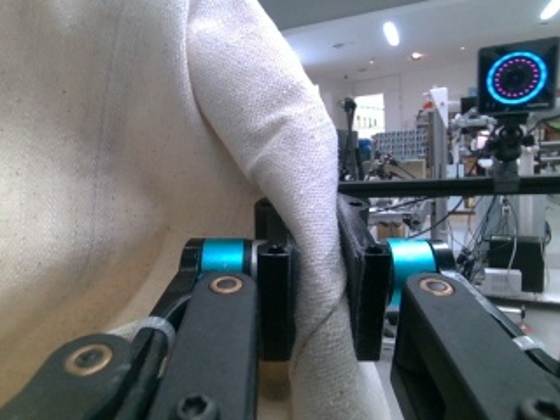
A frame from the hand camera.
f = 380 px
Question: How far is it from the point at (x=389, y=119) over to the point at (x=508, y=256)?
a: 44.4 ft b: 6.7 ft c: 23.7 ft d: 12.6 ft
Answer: d

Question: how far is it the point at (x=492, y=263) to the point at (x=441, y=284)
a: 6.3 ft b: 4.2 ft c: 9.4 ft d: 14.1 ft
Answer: c

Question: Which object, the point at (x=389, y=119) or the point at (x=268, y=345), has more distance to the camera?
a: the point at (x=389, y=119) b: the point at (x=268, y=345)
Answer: a

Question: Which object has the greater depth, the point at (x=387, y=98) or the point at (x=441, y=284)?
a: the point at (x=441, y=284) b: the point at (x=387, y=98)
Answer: b

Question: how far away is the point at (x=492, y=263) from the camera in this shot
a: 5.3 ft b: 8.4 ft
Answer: b

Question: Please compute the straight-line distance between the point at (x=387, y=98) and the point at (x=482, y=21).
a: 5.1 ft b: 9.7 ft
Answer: a

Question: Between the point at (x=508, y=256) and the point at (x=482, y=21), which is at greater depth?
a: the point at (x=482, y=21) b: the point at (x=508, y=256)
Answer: a

